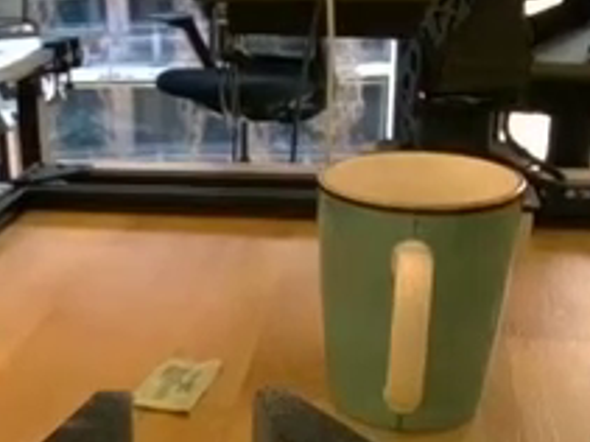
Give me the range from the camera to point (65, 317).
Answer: About 581 millimetres.
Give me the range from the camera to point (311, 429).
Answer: About 96 millimetres.
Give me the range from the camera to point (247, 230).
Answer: About 753 millimetres.
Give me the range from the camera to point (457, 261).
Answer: About 420 millimetres.
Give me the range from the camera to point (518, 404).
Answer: About 491 millimetres.
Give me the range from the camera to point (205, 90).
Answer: About 2698 millimetres.
